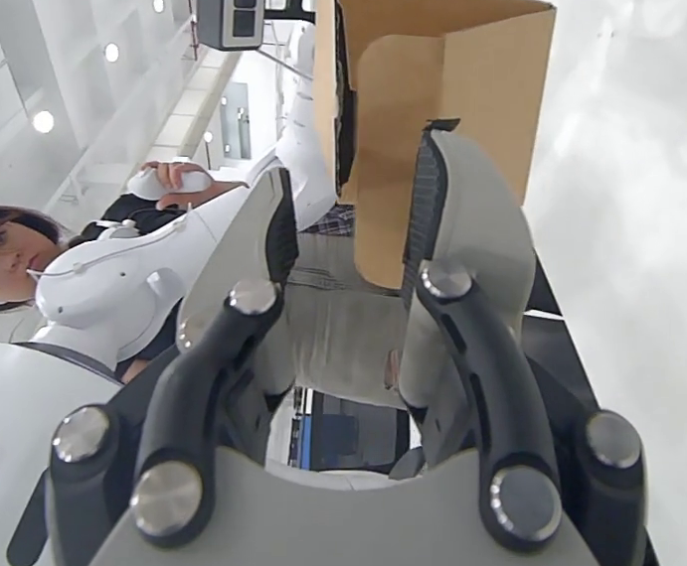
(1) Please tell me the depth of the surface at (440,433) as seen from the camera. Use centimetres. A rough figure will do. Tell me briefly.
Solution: About 9 centimeters from the camera.
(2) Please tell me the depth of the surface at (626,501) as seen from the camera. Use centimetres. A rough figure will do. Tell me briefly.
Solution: About 7 centimeters from the camera.
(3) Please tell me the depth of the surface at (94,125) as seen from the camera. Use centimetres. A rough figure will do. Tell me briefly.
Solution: About 522 centimeters from the camera.
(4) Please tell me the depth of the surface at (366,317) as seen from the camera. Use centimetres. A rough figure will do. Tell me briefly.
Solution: About 83 centimeters from the camera.
